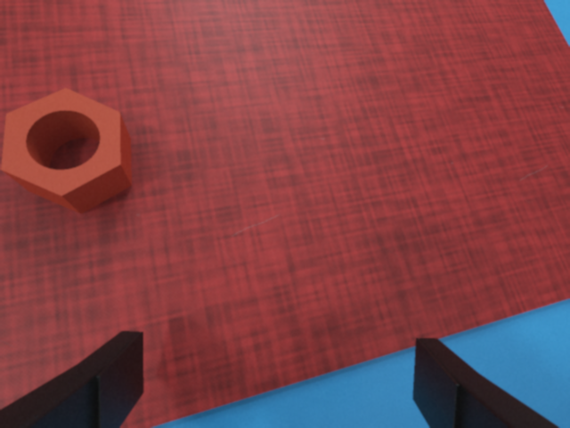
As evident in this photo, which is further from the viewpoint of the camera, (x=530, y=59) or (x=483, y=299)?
(x=530, y=59)

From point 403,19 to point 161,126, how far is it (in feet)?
0.51

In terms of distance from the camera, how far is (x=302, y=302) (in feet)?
0.49

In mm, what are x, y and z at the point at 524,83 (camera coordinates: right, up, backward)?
(143, 78, -216)

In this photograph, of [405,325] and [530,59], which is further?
[530,59]

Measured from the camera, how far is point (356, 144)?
180 mm

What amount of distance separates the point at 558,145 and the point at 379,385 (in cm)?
17.0

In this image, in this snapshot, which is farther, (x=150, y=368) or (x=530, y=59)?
(x=530, y=59)

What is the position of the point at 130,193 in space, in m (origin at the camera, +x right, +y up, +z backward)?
(-0.065, 0.009, -0.151)

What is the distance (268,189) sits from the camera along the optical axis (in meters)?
0.16

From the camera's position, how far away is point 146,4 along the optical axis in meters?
0.18

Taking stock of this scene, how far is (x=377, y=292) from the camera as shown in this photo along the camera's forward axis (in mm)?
158

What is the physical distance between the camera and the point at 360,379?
0.15 meters

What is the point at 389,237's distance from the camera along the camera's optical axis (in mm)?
167

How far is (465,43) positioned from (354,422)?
21.5cm

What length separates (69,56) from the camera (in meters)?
0.17

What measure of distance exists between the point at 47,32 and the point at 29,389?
15.2 centimetres
